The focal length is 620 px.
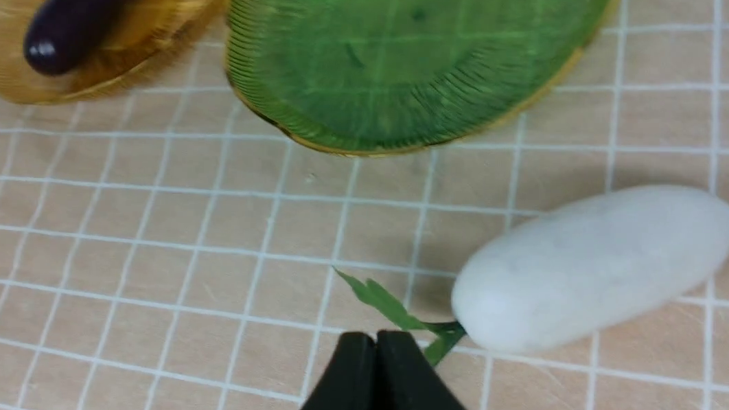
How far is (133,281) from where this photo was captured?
39.8 centimetres

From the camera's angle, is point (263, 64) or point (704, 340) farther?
point (263, 64)

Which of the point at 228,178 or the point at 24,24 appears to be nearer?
the point at 228,178

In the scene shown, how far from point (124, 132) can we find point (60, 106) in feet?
0.240

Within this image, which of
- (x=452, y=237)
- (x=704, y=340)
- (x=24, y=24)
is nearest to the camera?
(x=704, y=340)

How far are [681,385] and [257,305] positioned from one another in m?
0.222

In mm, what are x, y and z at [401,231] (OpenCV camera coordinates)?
(21, 15, 354)

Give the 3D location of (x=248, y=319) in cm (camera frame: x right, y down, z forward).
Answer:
(-6.8, 6.7, 36.3)

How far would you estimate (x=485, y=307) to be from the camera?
276 mm

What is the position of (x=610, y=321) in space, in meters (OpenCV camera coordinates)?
(0.108, 0.051, 0.275)

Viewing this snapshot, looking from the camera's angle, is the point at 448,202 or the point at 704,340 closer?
the point at 704,340

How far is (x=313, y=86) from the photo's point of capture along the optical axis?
1.346ft

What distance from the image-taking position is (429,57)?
39.2 cm

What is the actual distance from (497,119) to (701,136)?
10.4 centimetres

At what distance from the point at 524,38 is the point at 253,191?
0.623 feet

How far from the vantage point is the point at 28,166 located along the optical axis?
0.467 m

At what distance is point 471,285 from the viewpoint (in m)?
0.283

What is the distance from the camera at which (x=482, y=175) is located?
0.352m

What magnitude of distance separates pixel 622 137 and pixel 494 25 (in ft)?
0.349

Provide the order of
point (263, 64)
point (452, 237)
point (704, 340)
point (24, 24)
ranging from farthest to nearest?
point (24, 24), point (263, 64), point (452, 237), point (704, 340)

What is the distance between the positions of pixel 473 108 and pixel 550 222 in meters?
0.103

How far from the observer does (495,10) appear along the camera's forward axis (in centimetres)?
39.0

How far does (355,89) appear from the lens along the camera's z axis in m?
0.400
